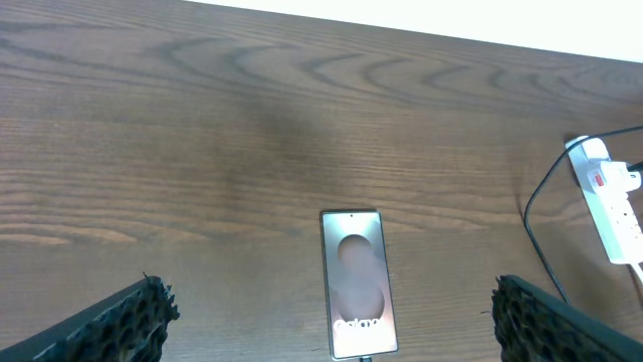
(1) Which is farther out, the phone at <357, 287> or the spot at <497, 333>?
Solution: phone at <357, 287>
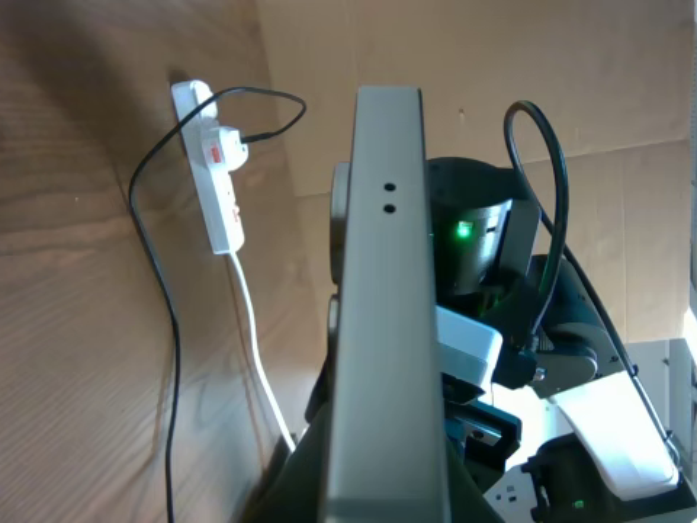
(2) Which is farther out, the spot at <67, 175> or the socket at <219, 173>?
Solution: socket at <219, 173>
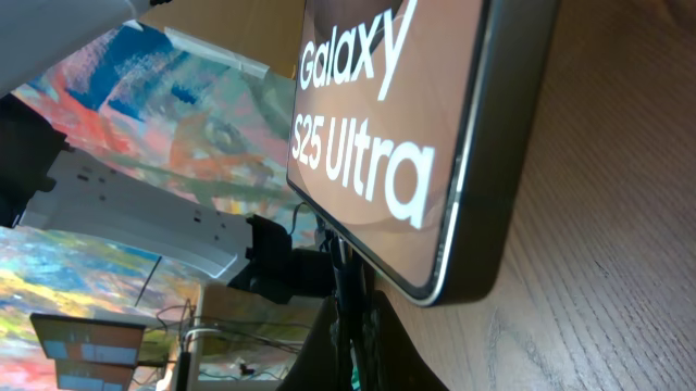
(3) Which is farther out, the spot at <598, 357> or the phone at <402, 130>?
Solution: spot at <598, 357>
